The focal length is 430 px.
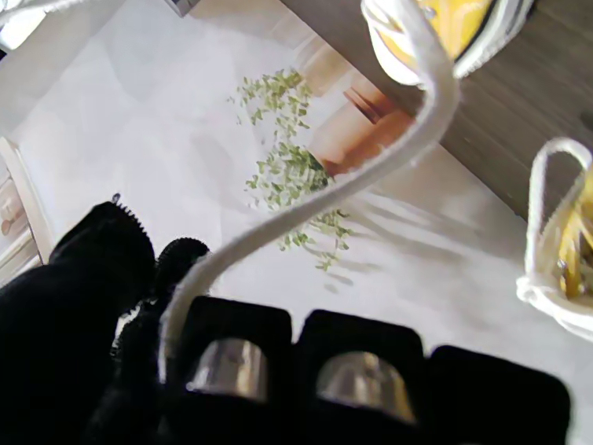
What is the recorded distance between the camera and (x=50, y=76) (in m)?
0.76

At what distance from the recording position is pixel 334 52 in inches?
22.68

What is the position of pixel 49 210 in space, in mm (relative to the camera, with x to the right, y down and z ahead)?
(-447, -23, 712)

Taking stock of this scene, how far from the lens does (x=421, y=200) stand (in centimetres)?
50.3

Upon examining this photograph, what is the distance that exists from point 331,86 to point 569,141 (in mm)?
344

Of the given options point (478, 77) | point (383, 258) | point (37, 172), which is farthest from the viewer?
point (37, 172)

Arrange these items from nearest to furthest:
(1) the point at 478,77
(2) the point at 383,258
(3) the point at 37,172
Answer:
(1) the point at 478,77, (2) the point at 383,258, (3) the point at 37,172

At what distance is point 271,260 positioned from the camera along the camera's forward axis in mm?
559

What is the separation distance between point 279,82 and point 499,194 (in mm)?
306

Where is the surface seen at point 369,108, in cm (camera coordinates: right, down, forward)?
(8.3, -13.5, 53.9)

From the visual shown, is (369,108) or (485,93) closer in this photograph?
(485,93)

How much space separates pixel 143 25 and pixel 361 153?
459 millimetres

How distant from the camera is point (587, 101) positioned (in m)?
0.23

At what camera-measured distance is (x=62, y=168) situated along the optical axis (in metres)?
0.72

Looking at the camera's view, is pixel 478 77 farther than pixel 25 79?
No

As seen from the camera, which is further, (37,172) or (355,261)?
(37,172)

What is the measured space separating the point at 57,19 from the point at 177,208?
19.59 inches

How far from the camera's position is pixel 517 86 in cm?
27.1

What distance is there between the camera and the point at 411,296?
48.4 cm

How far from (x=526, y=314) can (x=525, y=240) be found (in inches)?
2.76

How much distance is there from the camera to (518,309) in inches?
17.75

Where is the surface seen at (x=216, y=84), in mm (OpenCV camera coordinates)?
(-122, -206, 639)

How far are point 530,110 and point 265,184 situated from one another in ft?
1.15
